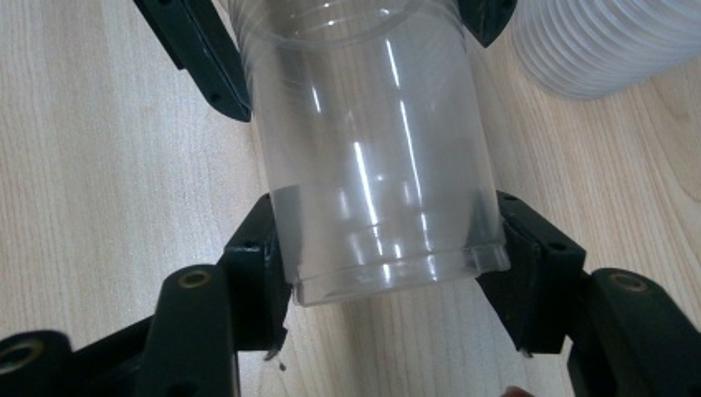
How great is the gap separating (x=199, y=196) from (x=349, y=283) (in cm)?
11.1

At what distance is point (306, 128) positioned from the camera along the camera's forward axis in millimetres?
77

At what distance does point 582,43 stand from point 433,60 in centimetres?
10.4

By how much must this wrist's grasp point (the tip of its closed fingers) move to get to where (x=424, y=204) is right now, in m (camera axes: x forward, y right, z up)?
(-0.040, 0.006, 0.005)

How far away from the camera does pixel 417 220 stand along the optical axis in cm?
7.2

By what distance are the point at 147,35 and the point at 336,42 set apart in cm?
13.2

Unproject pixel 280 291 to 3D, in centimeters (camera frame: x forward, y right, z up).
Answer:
(7.8, -1.5, -2.0)

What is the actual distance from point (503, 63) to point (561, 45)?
0.096 ft

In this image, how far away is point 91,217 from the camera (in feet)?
0.51

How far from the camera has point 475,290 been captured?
165 millimetres

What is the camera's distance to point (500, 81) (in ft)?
0.57

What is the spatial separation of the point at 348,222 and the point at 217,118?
116 mm

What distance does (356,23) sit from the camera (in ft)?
0.25

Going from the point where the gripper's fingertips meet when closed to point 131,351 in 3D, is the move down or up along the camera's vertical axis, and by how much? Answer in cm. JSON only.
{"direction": "down", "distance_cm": 2.1}

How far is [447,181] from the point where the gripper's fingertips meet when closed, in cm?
4.1

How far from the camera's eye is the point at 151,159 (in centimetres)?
15.9

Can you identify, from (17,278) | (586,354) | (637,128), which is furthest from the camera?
(637,128)

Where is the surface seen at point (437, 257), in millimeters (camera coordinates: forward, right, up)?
(72, 18, -12)

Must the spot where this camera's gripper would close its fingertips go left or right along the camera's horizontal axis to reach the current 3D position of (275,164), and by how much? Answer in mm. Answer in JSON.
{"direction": "left", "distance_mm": 26}

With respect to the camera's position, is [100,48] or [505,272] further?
[100,48]

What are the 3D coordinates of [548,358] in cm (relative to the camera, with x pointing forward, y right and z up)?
(16.5, 9.2, -7.4)

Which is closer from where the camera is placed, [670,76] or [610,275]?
[610,275]

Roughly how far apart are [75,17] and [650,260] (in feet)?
0.96

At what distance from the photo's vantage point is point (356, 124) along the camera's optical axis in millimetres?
74

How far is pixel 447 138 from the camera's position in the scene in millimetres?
76

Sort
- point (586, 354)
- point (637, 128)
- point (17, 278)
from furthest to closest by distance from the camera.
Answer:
point (637, 128) → point (17, 278) → point (586, 354)
